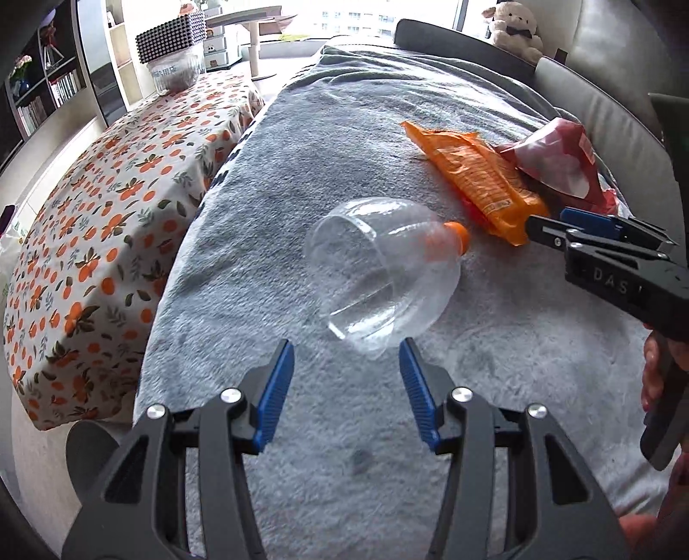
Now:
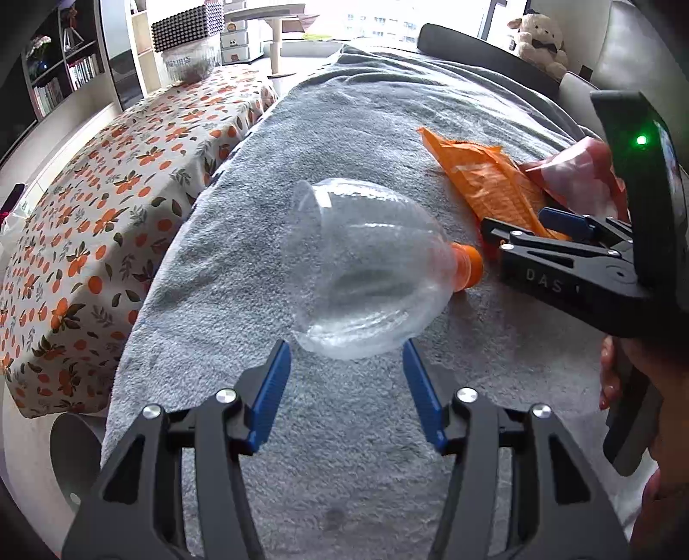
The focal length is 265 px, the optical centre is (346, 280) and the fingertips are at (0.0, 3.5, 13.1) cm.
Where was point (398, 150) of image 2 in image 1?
[384, 143]
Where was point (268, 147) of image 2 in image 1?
[268, 146]
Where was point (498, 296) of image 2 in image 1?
[481, 258]
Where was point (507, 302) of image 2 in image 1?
[490, 263]
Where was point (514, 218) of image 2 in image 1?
[492, 187]
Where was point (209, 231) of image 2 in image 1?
[224, 222]
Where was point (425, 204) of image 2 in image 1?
[412, 187]
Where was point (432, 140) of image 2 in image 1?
[414, 131]
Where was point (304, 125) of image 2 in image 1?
[297, 125]
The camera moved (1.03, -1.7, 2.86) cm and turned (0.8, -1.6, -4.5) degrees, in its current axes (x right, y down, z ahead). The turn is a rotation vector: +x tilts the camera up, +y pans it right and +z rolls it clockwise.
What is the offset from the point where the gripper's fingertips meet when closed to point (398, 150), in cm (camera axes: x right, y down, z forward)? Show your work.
Same point in image 1: (384, 143)
Lens distortion: too large to triangulate
Depth: about 23.4 cm
Right of the camera: about 5.1 cm
Down from the camera: about -12.7 cm
Offset = (right, down, depth) - fingertips = (5.1, -12.7, 23.4) - (0.0, 3.5, 13.1) = (5.1, -16.2, 10.3) cm
Is that point where the fingertips would close? no
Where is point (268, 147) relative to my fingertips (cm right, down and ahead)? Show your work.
Same point in image 1: (268, 146)
Lens distortion: significant, but it mostly cancels in the depth
With the camera's turn undone = (268, 146) rotated by (-0.8, 1.6, 4.5) degrees = (287, 146)
Disparity in x = 287 - 268 = 19 px
Pixels from centre = 287 - 346 = -59 px
Depth = (focal length * move right - pixels from centre * move ahead) / disparity = (265 * 1.03 - (-59) * 2.86) / 19 = (272.95 - (-168.74)) / 19 = 441.69 / 19 = 23.2 cm
Right of the camera: about -7.8 cm
Down from the camera: about -13.2 cm
Offset = (right, down, depth) - fingertips = (-7.8, -13.2, 23.2) - (0.0, 3.5, 13.1) = (-7.8, -16.7, 10.1) cm
Is that point where the fingertips would close? no
